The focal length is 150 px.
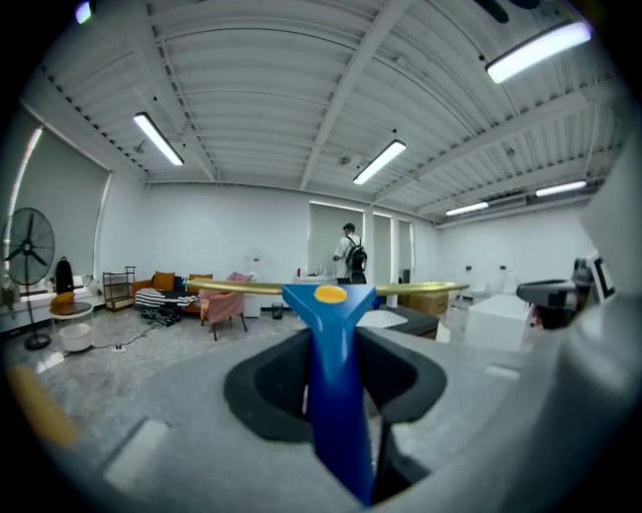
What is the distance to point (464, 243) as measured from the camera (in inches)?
142.18

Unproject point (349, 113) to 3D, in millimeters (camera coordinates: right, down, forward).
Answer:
(242, -1488, 1253)

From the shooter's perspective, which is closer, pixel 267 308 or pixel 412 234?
pixel 267 308

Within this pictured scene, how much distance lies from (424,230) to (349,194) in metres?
2.826

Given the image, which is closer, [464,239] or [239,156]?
[239,156]

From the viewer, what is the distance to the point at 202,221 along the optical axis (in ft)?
7.344

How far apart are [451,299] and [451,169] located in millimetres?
3622

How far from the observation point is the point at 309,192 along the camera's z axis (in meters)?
3.036

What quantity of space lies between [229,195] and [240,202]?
0.857ft

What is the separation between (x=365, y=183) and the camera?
9.285ft

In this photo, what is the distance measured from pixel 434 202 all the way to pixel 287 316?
4240mm

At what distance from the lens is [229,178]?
90.84 inches

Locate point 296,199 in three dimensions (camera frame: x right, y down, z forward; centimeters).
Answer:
(-61.2, -108.7, 292.5)

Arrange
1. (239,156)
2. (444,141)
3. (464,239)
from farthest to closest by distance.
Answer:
1. (464,239)
2. (239,156)
3. (444,141)

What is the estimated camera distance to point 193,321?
1689 millimetres

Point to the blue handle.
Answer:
(336, 401)

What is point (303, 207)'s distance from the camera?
297.8 centimetres

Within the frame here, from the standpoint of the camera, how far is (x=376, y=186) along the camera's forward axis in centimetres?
291.3
